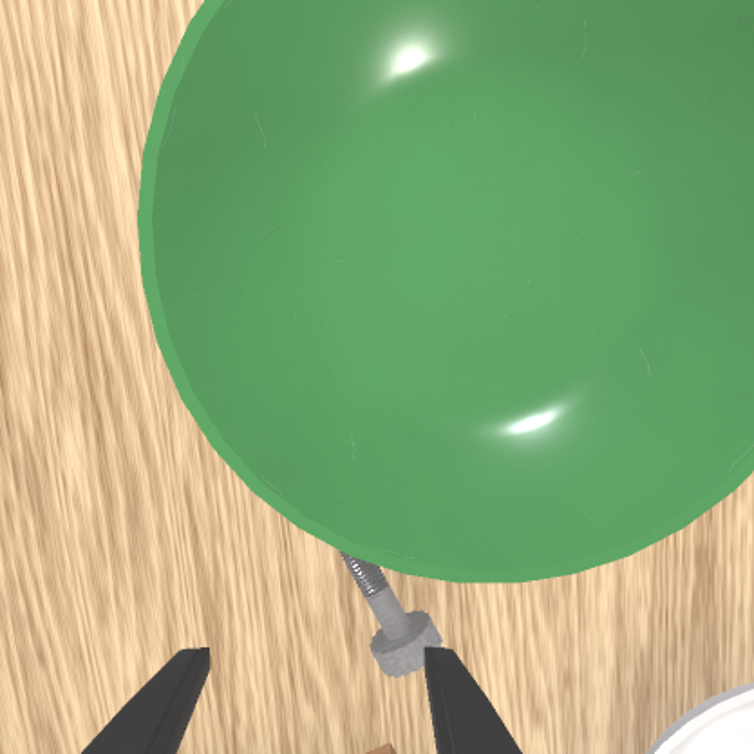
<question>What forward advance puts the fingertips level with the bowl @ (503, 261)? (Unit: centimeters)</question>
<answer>The bowl @ (503, 261) is 5.7 centimeters ahead.</answer>
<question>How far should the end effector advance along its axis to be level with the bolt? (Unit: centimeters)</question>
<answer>Around 4.6 centimeters forward.</answer>
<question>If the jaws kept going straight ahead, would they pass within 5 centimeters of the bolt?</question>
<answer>Yes.</answer>
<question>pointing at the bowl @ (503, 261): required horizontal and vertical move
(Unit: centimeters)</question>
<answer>4.5 centimeters right and 7.8 centimeters up to line up with the bowl @ (503, 261).</answer>
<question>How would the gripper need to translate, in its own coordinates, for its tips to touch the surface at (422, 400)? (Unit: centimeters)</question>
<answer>Approximately 2.5 centimeters right, 4.2 centimeters up and 5.6 centimeters forward.</answer>
